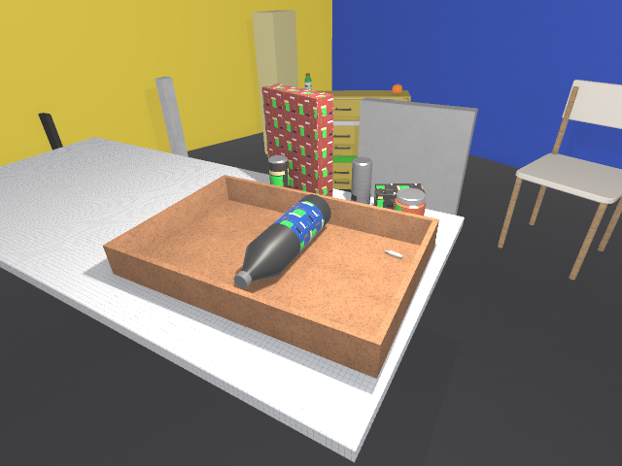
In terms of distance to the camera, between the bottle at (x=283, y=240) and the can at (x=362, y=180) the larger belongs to the can.
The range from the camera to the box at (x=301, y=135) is 96.6 cm.
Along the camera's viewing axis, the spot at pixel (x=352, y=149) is 270.0 cm out.
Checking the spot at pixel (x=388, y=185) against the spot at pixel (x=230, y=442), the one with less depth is the spot at pixel (x=388, y=185).
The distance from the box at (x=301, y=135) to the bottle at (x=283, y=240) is 32.3 cm.
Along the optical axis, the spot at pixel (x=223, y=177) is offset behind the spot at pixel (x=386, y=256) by 22.1 cm.
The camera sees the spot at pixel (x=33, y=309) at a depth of 184.4 cm.
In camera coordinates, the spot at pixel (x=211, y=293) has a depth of 68.9 cm.
